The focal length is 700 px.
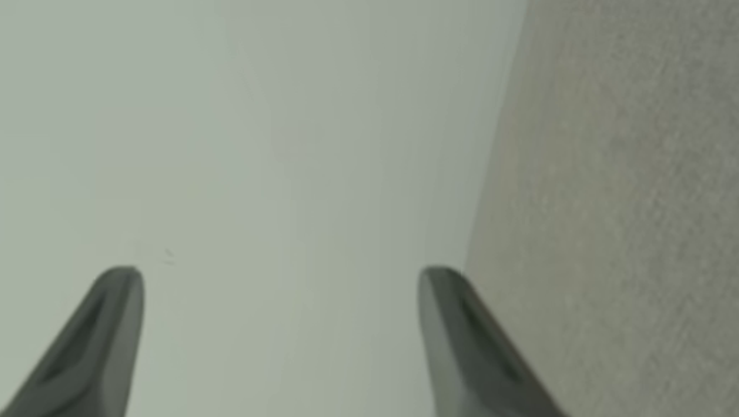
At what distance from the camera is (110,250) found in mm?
675

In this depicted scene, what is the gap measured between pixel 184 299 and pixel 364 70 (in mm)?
309

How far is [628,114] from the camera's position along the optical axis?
10.48 inches

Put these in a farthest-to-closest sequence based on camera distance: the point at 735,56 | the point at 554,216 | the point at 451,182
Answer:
the point at 451,182
the point at 554,216
the point at 735,56

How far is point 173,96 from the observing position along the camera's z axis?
1.959 feet

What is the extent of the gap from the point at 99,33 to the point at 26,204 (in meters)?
0.20

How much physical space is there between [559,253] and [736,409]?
0.12 m

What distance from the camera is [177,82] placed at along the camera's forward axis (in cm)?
59.0

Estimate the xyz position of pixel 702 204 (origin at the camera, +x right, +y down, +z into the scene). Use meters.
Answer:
(0.098, -0.001, 0.222)

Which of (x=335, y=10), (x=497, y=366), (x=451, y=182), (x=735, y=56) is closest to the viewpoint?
(x=497, y=366)

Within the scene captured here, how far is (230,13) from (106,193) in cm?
21.4

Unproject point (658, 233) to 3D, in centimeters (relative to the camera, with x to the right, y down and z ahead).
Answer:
(9.4, 0.8, 24.2)

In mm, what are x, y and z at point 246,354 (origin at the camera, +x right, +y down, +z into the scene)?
(-141, 165, 772)

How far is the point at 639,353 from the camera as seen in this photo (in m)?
0.25

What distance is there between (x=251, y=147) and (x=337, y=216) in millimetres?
110

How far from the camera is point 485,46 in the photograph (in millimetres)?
603

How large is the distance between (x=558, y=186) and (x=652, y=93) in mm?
80

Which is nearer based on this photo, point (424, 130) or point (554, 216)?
point (554, 216)

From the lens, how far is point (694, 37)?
0.756 feet

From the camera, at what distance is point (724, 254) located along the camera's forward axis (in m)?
0.21

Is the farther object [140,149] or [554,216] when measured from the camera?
[140,149]

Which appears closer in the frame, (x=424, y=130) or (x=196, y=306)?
(x=424, y=130)

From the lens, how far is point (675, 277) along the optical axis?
233 millimetres
